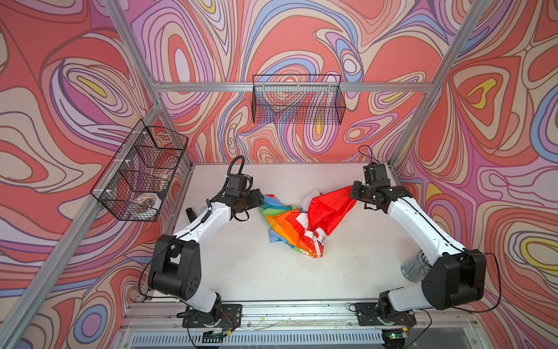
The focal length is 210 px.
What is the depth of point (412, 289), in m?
0.553
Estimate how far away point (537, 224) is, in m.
0.555
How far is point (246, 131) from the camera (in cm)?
109.6
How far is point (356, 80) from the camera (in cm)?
91.9
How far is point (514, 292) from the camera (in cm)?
61.2
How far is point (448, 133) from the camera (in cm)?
84.2
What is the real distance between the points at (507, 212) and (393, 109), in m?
0.601
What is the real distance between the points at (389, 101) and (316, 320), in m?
0.969
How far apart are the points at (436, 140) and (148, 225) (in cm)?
126.2
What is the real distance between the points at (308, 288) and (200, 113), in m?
0.912
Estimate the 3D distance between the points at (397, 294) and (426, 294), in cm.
16.1
